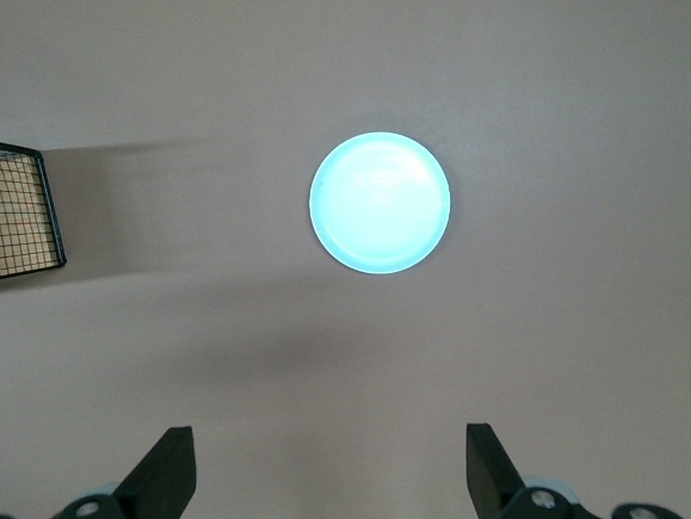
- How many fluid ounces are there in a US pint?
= 16 fluid ounces
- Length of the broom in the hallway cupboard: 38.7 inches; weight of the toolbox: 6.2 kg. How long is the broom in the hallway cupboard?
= 38.7 inches
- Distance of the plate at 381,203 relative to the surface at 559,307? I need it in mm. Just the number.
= 287
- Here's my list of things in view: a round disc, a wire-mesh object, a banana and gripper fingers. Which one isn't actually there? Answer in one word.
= Banana
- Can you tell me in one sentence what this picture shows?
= A round, pale turquoise dish-like object sits on a plain grey surface, with part of a black wire-mesh object at the left edge and two black gripper fingers at the bottom.
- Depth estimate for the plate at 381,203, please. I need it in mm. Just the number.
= 620
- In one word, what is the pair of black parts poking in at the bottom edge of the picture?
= Gripper
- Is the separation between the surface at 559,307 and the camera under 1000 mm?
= Yes
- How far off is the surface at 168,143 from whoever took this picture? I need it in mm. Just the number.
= 622
